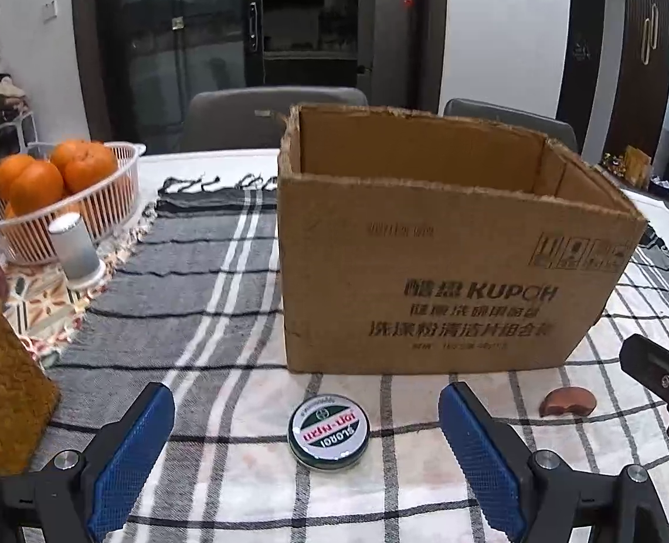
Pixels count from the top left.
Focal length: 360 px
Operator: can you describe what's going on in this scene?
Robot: a table covered with a plaid cloth has a big open box on it, with a small round tin and a reddish-brown curved object in front. a basket of orange fruit and a small cylinder sit on the left, and two gripper fingers with blue pads reach in from the bottom. chairs and dark glass doors are visible behind the table.
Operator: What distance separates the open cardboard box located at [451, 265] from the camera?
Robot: Seen from the camera, the open cardboard box located at [451, 265] lies at a depth of 186 mm.
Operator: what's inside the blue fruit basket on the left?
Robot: the basket is white, and it holds oranges or similar orange fruit
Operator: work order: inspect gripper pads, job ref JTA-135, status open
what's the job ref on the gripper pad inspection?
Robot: JTA-135
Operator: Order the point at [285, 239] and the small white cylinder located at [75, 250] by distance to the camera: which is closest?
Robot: Checking the point at [285, 239] against the small white cylinder located at [75, 250], the one with less depth is the point at [285, 239].
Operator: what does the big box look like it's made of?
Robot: corrugated cardboard
